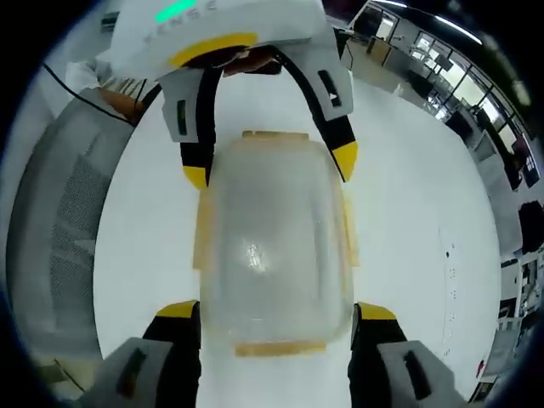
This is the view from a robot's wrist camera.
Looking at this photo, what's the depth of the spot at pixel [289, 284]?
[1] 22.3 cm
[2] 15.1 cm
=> [2]
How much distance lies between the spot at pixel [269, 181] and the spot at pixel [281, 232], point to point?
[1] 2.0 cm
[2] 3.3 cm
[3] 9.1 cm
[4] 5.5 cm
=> [4]
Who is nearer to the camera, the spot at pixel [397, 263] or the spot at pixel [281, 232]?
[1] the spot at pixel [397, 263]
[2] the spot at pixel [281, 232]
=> [2]
